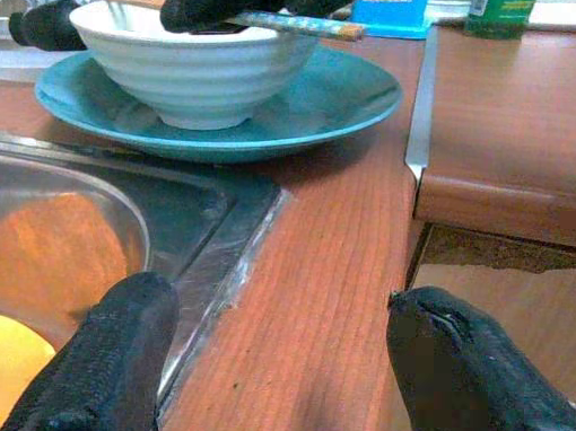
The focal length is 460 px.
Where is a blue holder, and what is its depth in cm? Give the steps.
Position in the image: (396, 16)
Endpoints: (351, 16), (424, 16)
Size in the image = 424 - 351 = 73 px
Physical size ≈ 9.4 cm
Distance = focal length · physical size / size in the image = 460 · 9.4 / 73 = 59.2 cm
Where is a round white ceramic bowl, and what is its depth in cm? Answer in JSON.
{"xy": [203, 81], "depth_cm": 24.8}
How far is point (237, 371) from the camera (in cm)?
16.1
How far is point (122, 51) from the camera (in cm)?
23.4
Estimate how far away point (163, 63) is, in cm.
23.5
